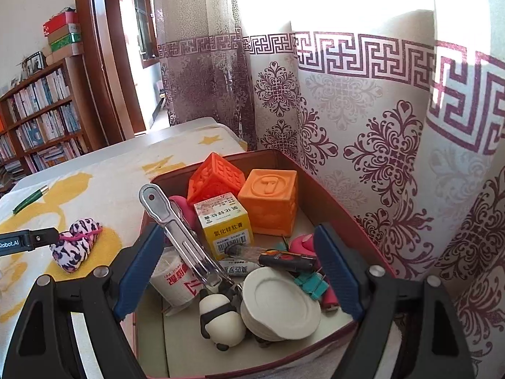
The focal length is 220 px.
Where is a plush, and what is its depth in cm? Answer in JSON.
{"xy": [76, 243], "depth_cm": 21.7}
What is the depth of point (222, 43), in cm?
54.2
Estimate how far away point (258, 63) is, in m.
0.52
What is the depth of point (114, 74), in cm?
143.2
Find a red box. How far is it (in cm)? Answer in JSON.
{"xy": [336, 208], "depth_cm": 18.6}
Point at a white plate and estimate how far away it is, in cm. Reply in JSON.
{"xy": [278, 303], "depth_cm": 13.5}
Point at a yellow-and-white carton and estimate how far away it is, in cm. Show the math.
Location: (226, 226)
Edges: (204, 232), (248, 216)
Size in the image = sqrt((248 - 204)^2 + (232 - 216)^2) = 47 px
Real size ≈ 4.4 cm
Distance = focal length * real size / size in the image = 220 * 4.4 / 47 = 20.6 cm
